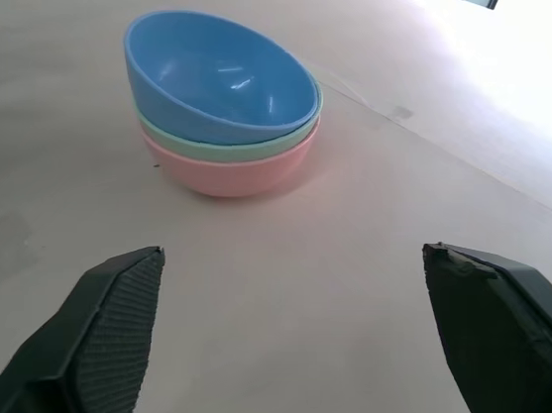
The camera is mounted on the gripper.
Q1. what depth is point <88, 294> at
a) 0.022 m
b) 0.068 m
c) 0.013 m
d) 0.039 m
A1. b

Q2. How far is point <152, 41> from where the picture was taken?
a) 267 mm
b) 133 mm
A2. a

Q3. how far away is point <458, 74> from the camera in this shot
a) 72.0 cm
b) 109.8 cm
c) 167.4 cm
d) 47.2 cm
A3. d

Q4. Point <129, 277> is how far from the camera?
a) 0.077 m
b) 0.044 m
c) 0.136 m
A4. a

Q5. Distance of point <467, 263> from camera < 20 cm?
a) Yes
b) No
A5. a

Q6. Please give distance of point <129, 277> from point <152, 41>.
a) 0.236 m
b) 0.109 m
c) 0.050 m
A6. a

